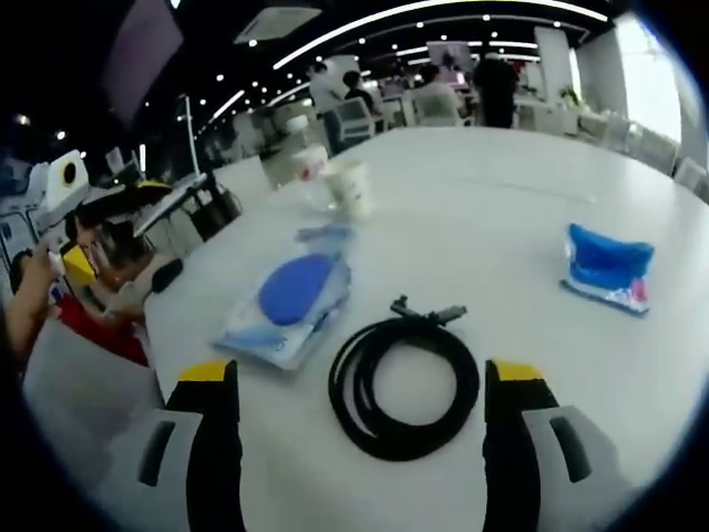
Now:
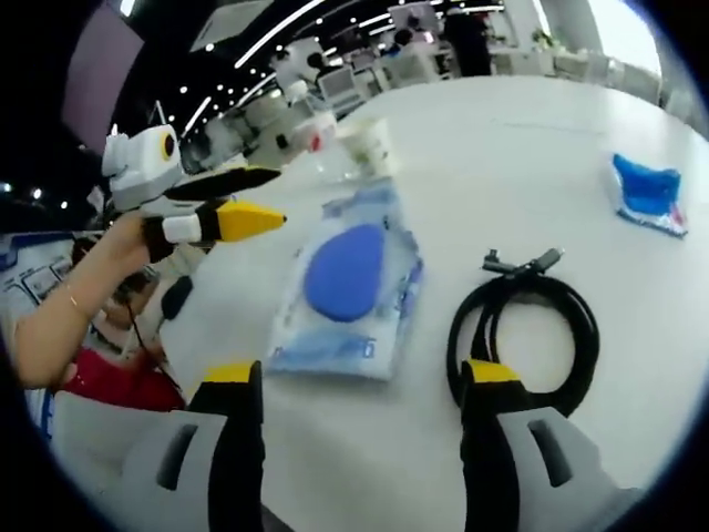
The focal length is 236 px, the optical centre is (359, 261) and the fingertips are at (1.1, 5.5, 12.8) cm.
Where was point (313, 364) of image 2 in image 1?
[243, 346]
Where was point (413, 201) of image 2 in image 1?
[374, 239]
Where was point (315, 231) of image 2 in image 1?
[286, 249]
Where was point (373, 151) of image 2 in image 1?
[348, 192]
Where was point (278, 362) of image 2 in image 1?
[223, 341]
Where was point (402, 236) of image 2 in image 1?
[344, 270]
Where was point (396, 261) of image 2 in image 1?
[332, 288]
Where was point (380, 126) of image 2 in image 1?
[359, 171]
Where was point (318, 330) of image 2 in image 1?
[258, 326]
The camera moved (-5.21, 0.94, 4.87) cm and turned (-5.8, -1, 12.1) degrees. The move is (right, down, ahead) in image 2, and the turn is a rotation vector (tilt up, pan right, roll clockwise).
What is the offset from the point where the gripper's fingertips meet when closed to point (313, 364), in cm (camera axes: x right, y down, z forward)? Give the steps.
Same point in image 1: (243, 346)
Lens distortion: too large to triangulate
Depth by eye ≈ 13.9 cm
Right of the camera ≈ -3.0 cm
Down from the camera ≈ 6.6 cm
Offset = (right, down, depth) - fingertips = (-3.0, 6.6, 13.9) - (1.1, 5.5, 12.8) = (-4.1, 1.1, 1.1) cm
If I closed now, would that point be between the fingertips? maybe
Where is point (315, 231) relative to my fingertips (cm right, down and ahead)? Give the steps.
Same point in image 1: (286, 249)
Lens distortion: too large to triangulate
Depth by eye ≈ 27.4 cm
Right of the camera ≈ -5.3 cm
Down from the camera ≈ -3.6 cm
Offset = (right, down, depth) - fingertips = (-5.3, -3.6, 27.4) - (1.1, 5.5, 12.8) = (-6.4, -9.1, 14.6) cm
If I closed now, would that point be between the fingertips? no
